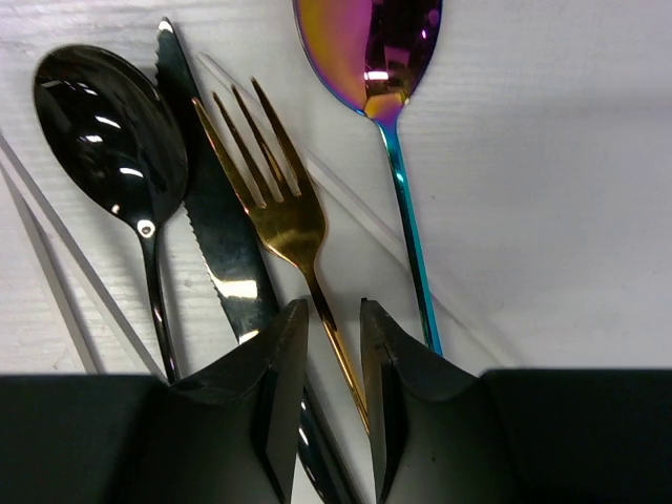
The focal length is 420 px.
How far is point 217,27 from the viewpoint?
117 millimetres

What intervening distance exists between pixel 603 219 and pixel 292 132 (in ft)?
0.369

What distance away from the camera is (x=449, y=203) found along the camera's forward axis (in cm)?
14.0

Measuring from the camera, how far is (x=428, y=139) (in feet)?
0.432

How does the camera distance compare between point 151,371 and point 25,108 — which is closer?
point 25,108

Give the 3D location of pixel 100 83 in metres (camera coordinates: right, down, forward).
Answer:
(-0.058, -0.042, 0.102)

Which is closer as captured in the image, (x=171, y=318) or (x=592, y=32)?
(x=592, y=32)

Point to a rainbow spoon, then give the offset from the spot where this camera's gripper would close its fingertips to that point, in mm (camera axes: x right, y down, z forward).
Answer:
(373, 47), offset (11, -76, -36)

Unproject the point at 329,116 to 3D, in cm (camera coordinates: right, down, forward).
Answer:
(-0.1, -4.1, 12.7)

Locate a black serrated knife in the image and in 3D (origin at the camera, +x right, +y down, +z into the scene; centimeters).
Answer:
(215,242), at (-3.9, -0.3, 13.7)

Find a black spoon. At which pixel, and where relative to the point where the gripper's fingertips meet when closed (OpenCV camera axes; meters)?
(110, 121), offset (-0.058, -0.054, -0.043)

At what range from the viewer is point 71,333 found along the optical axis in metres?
0.150

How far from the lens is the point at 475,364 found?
0.539 ft

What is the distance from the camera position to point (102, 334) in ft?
0.495

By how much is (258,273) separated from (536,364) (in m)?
0.117

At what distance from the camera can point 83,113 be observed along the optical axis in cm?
10.6

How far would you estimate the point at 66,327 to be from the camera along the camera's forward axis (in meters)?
0.149

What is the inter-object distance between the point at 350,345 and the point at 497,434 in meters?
0.129

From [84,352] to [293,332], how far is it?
0.312 ft

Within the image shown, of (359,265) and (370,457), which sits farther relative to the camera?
(370,457)
